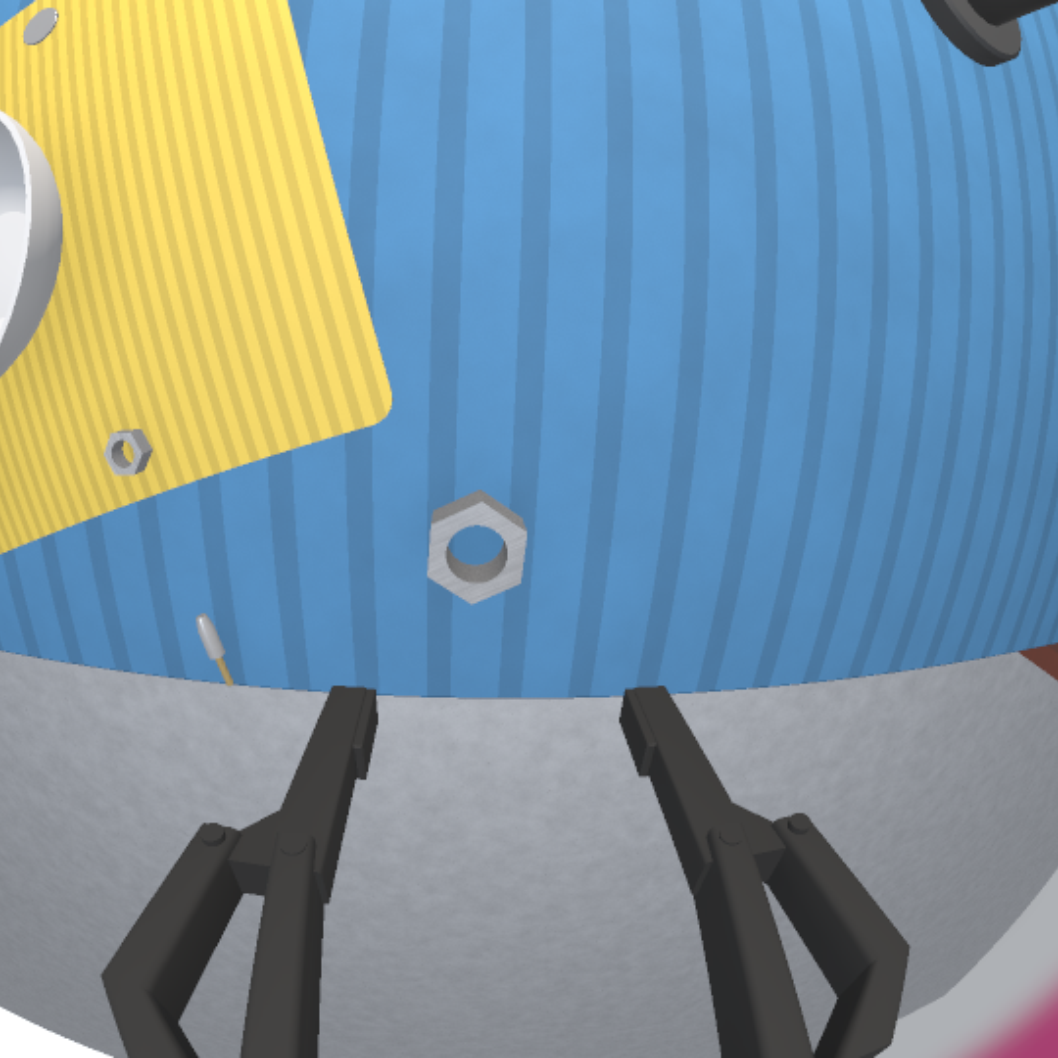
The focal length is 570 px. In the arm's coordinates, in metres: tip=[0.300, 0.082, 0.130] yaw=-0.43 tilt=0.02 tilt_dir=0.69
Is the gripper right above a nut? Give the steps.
Nut: at (477, 575)
Spot straight below the gripper: (482, 544)
Offset right in the picture ~ -0.003 m
Offset up in the picture ~ -0.010 m
Picture right, in the arm's axes = (cos(yaw), sin(yaw)) = (cos(-0.43), sin(-0.43)) = (0.909, -0.417)
Picture up, in the arm's axes = (-sin(yaw), cos(yaw)) = (0.417, 0.909)
Move = offset right * picture right + offset up * picture up = -0.003 * (0.909, -0.417) + (-0.010) * (0.417, 0.909) = (-0.007, -0.008) m
New position = tip + move = (0.300, 0.082) + (-0.007, -0.008) = (0.293, 0.074) m
Length of the move = sqrt((-0.007)**2 + (-0.008)**2) = 0.011 m
Lined up (within 0.02 m)? 0.011 < 0.02, so yes
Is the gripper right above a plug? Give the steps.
Plug: at (212, 645)
Spot straight below the gripper: (482, 544)
Offset right in the picture ~ -0.130 m
Offset up in the picture ~ -0.052 m
Picture right, in the arm's axes = (cos(yaw), sin(yaw)) = (cos(-0.43), sin(-0.43)) = (0.909, -0.417)
Picture up, in the arm's axes = (-sin(yaw), cos(yaw)) = (0.417, 0.909)
Move = offset right * picture right + offset up * picture up = -0.130 * (0.909, -0.417) + (-0.052) * (0.417, 0.909) = (-0.140, 0.007) m
New position = tip + move = (0.300, 0.082) + (-0.140, 0.007) = (0.160, 0.089) m
Length of the move = sqrt((-0.140)**2 + 0.007**2) = 0.140 m
Lined up (within 0.02 m)? 0.140 >= 0.02, so no
